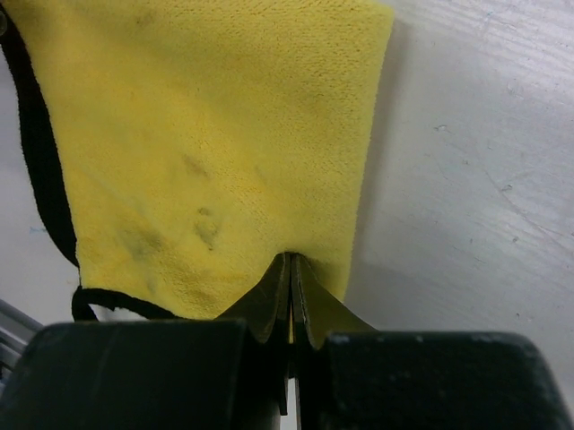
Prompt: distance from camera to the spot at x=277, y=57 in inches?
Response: Estimated at 4.3in.

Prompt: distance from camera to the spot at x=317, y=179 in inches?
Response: Estimated at 4.9in.

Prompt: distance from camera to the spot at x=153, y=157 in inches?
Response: Estimated at 5.9in.

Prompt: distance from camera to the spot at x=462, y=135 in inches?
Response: Estimated at 4.5in.

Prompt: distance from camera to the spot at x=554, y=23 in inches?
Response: Estimated at 3.8in.

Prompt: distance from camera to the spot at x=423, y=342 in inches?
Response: Estimated at 1.3in.

